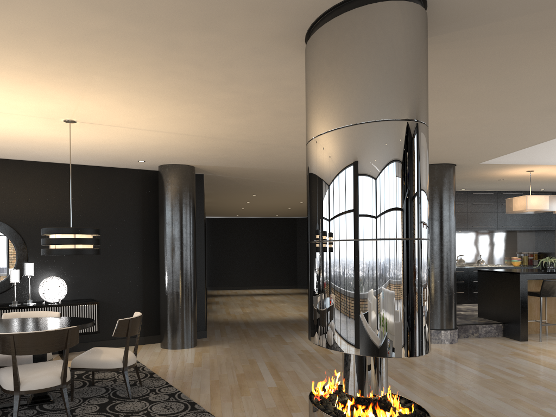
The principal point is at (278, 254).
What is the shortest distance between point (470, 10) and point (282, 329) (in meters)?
6.84

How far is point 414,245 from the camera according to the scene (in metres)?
2.40

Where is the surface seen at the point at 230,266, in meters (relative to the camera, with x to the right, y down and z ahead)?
(-1.79, 0.47, 18.03)

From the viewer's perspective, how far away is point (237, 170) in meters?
7.70

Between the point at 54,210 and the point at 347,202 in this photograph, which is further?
the point at 54,210

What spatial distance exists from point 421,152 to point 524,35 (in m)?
1.24

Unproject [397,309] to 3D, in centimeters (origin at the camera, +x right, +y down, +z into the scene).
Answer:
(60, 27, 238)

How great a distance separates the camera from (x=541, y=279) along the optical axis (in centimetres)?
808

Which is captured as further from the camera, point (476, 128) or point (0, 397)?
point (476, 128)

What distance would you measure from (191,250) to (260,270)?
11.1m

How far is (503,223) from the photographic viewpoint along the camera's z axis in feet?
35.2

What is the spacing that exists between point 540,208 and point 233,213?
10334 millimetres

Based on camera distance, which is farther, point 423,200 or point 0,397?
point 0,397

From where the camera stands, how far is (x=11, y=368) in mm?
4136

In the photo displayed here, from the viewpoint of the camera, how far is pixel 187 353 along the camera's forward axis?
6.81m

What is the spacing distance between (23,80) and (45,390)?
2.46 metres

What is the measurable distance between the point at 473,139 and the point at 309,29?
3578 millimetres

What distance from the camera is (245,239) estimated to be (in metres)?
18.1

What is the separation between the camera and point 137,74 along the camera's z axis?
350 cm

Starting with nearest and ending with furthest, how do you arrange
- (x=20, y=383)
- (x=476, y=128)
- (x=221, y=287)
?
1. (x=20, y=383)
2. (x=476, y=128)
3. (x=221, y=287)

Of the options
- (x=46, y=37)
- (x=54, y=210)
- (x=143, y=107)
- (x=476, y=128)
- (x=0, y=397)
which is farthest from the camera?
(x=54, y=210)

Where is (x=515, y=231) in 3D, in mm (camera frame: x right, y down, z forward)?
(5681, -548, 11489)

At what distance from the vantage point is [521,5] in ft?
8.42
